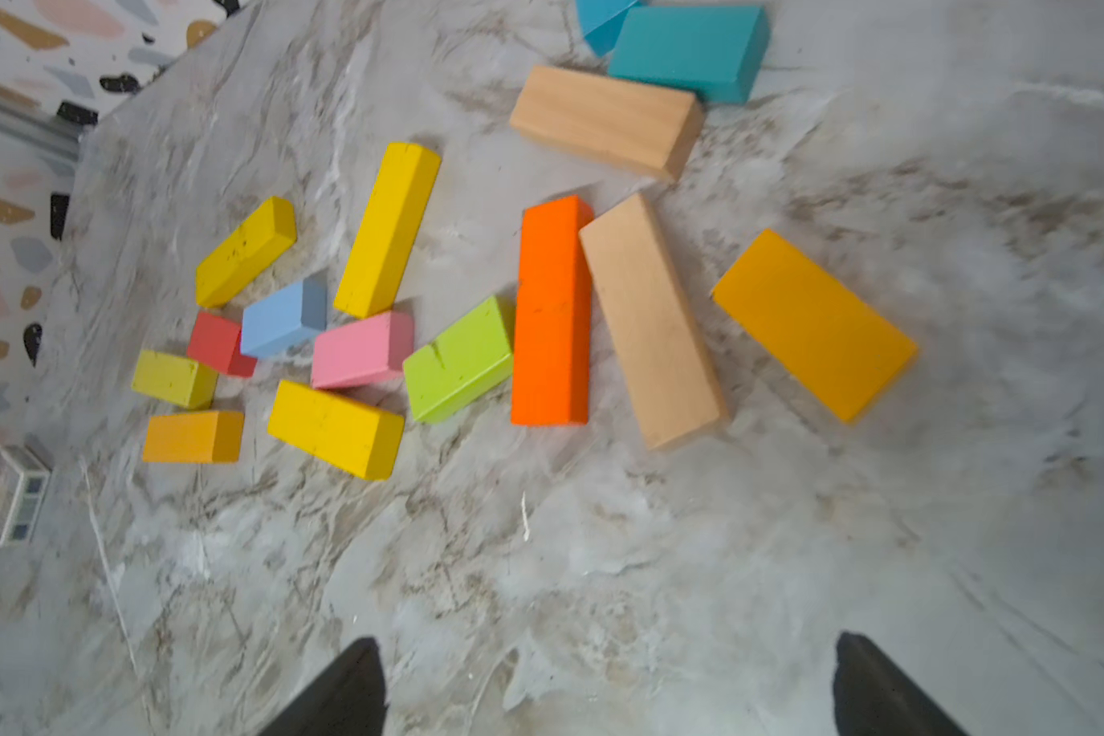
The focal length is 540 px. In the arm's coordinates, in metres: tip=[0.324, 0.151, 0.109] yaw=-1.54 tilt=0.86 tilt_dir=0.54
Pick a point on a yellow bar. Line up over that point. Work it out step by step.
Yellow bar: at (262, 238)
Spot straight below the gripper: (758, 597)
Offset right in the picture: about -0.299 m
Offset up in the picture: about 0.179 m
Picture right, in the arm's axes = (cos(yaw), sin(yaw)) = (cos(-1.54), sin(-1.54)) = (0.031, -1.000)
Picture up, in the arm's axes = (-sin(yaw), cos(yaw)) = (1.000, 0.031)
Move = offset right * picture right + offset up * picture up = -0.299 * (0.031, -1.000) + 0.179 * (1.000, 0.031) = (0.170, 0.305) m
New position = tip + move = (0.324, 0.151) + (0.170, 0.305) = (0.494, 0.456) m
Distance to move = sqrt(0.170^2 + 0.305^2) = 0.349 m
Lined up before the move (within 0.02 m)? 0.349 >= 0.02, so no
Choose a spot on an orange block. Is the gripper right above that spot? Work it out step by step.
Orange block: at (551, 379)
Spot straight below the gripper: (758, 597)
Offset right in the picture: about -0.073 m
Offset up in the picture: about 0.071 m
Picture right, in the arm's axes = (cos(yaw), sin(yaw)) = (cos(-1.54), sin(-1.54)) = (0.031, -1.000)
Picture up, in the arm's axes = (-sin(yaw), cos(yaw)) = (1.000, 0.031)
Move = offset right * picture right + offset up * picture up = -0.073 * (0.031, -1.000) + 0.071 * (1.000, 0.031) = (0.069, 0.075) m
New position = tip + move = (0.324, 0.151) + (0.069, 0.075) = (0.393, 0.226) m
Distance to move = sqrt(0.069^2 + 0.075^2) = 0.102 m
Lined up (within 0.02 m)? 0.102 >= 0.02, so no
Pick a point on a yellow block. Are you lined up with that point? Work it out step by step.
Yellow block: at (808, 319)
Spot straight below the gripper: (758, 597)
Offset right in the picture: about 0.024 m
Offset up in the picture: about 0.079 m
Picture right, in the arm's axes = (cos(yaw), sin(yaw)) = (cos(-1.54), sin(-1.54)) = (0.031, -1.000)
Picture up, in the arm's axes = (-sin(yaw), cos(yaw)) = (1.000, 0.031)
Move = offset right * picture right + offset up * picture up = 0.024 * (0.031, -1.000) + 0.079 * (1.000, 0.031) = (0.080, -0.022) m
New position = tip + move = (0.324, 0.151) + (0.080, -0.022) = (0.404, 0.129) m
Distance to move = sqrt(0.080^2 + (-0.022)^2) = 0.083 m
Lined up (within 0.02 m)? 0.083 >= 0.02, so no
